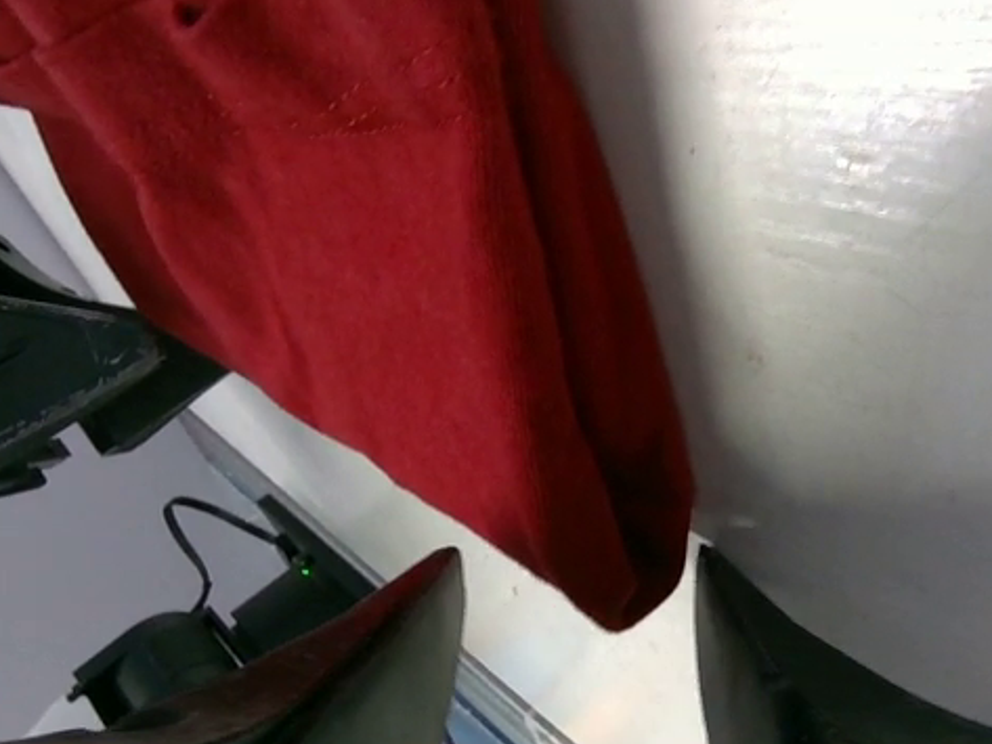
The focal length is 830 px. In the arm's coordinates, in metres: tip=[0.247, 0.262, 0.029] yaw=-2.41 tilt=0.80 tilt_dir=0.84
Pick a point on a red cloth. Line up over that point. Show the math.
Red cloth: at (334, 170)
Where the gripper would land: (644, 512)
Gap right in the image: about -0.052 m
Gap up in the image: about 0.057 m
Image right, in the arm's axes = (cos(yaw), sin(yaw)) = (cos(-2.41), sin(-2.41)) = (-0.744, -0.668)
Image up, in the arm's axes = (-sin(yaw), cos(yaw)) = (0.668, -0.744)
Move = gap right * image right + gap up * image up = -0.052 * (-0.744, -0.668) + 0.057 * (0.668, -0.744) = (0.077, -0.008) m
New position = tip + move = (0.247, 0.262) + (0.077, -0.008) = (0.324, 0.254) m
Distance to move = sqrt(0.077^2 + (-0.008)^2) = 0.077 m
Lined up to begin with (within 0.02 m)? 0.077 >= 0.02, so no
